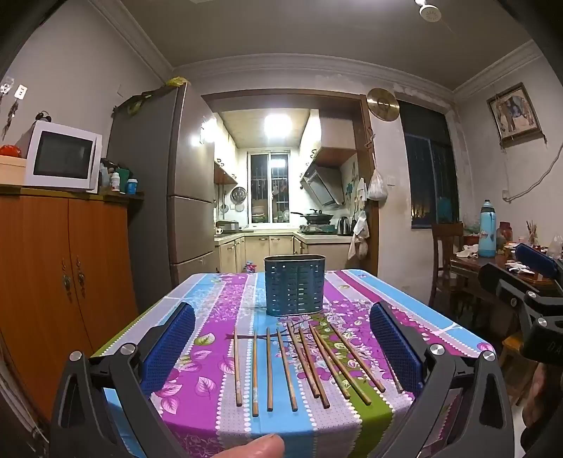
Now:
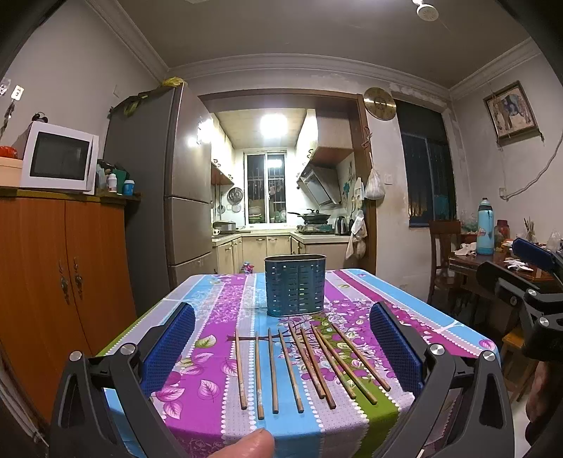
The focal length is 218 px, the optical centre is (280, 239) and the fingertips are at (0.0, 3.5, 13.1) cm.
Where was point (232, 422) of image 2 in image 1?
[227, 418]
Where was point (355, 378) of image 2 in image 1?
[350, 379]
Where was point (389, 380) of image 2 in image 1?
[385, 381]
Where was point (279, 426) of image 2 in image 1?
[273, 423]
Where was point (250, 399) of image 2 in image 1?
[245, 396]
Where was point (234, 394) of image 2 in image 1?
[230, 391]
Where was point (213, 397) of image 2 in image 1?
[210, 394]
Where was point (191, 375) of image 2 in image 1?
[189, 372]
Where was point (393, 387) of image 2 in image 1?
[389, 389]
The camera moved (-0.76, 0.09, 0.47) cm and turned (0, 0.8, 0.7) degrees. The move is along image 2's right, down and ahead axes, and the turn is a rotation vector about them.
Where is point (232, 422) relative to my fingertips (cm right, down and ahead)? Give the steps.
Match in image 1: (227, 418)
Lens distortion: too large to triangulate
Depth ~ 18.8 cm
Right of the camera ~ -5.8 cm
Down from the camera ~ 21.9 cm
Offset = (right, down, depth) - fingertips = (-5.8, 21.9, 18.8) - (0.0, 3.5, 13.1) = (-5.8, 18.4, 5.7) cm
Between the fingers? no
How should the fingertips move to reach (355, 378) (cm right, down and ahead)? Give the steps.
Match in image 1: (350, 379)
Lens distortion: too large to triangulate
Depth ~ 25.7 cm
Right of the camera ~ 11.0 cm
Down from the camera ~ 20.3 cm
Offset = (right, down, depth) - fingertips = (11.0, 20.3, 25.7) - (0.0, 3.5, 13.1) = (11.0, 16.8, 12.6) cm
Between the fingers? no
